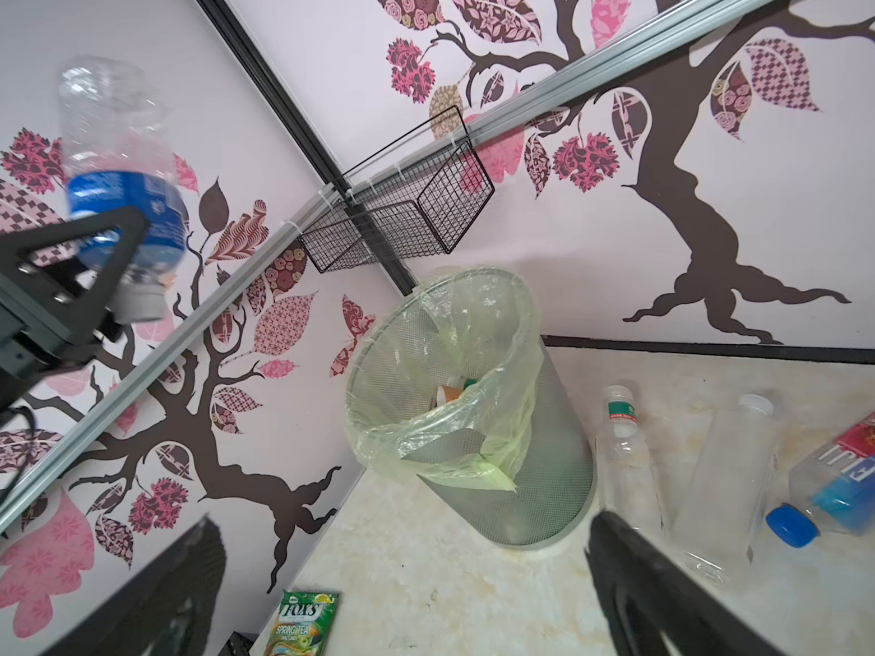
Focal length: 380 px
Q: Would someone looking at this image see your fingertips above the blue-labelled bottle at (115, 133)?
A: no
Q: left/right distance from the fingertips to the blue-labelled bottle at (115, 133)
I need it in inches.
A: 7.4 in to the left
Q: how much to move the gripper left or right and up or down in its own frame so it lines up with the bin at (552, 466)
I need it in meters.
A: 0.180 m to the right, 0.260 m down
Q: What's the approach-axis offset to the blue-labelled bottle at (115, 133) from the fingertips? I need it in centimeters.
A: 21.5 cm
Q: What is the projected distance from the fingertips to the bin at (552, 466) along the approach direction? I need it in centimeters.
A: 26.3 cm
